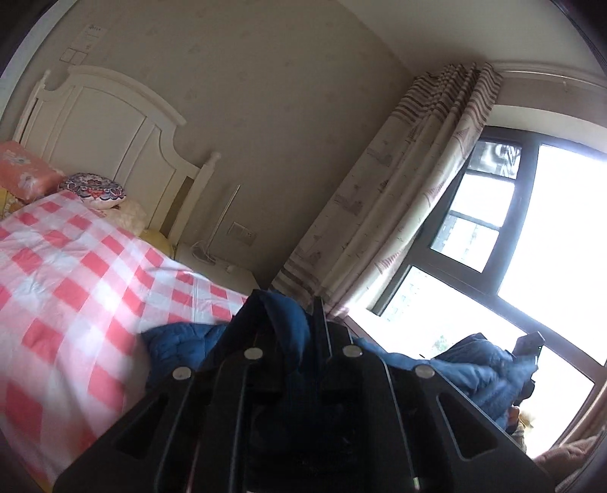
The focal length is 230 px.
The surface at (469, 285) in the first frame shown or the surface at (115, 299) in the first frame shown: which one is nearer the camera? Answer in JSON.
{"result": "surface at (115, 299) in the first frame shown"}
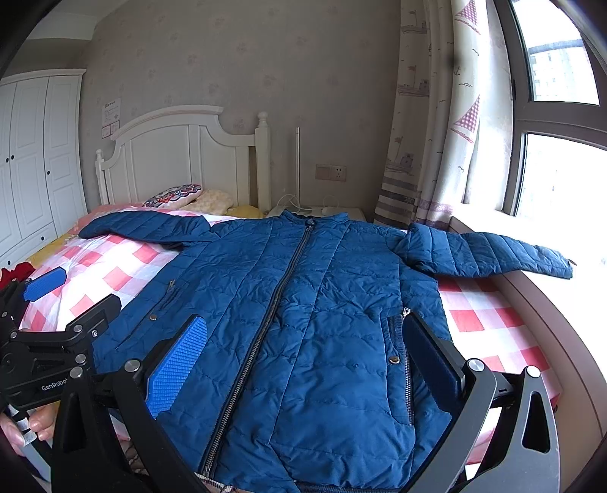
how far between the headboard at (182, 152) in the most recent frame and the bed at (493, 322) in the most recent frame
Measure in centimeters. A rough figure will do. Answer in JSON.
{"result_cm": 163}
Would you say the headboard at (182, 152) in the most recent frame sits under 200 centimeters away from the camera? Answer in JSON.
{"result": true}
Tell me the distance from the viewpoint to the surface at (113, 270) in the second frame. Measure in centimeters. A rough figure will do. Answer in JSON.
{"result_cm": 39}
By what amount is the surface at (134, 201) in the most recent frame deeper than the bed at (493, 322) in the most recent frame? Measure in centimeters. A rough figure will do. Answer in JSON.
{"result_cm": 111}
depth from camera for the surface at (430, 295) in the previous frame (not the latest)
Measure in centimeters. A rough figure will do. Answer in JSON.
{"result_cm": 116}
